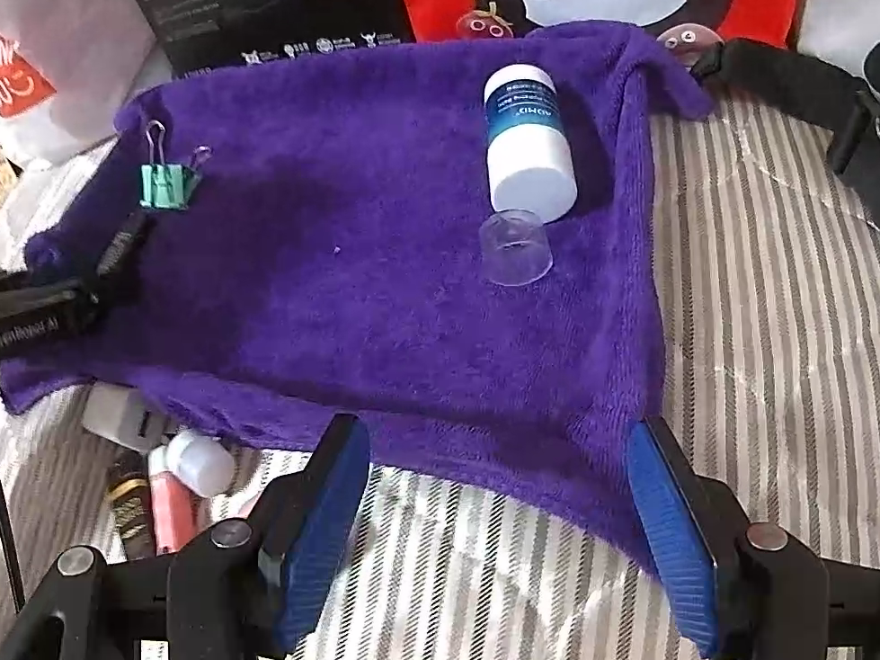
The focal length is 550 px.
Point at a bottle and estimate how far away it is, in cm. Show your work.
Position in the image: (530, 163)
Edge pixels: (487, 150), (565, 137)
Size in pixels = sqrt((565 - 487)^2 + (150 - 137)^2) = 79 px
Physical size ≈ 3.3 cm
Depth = focal length * physical size / size in pixels = 550 * 3.3 / 79 = 23.0 cm
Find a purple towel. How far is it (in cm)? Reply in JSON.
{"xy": [315, 280], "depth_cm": 24.3}
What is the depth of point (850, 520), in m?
0.15
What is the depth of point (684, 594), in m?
0.07
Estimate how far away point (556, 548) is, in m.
0.17
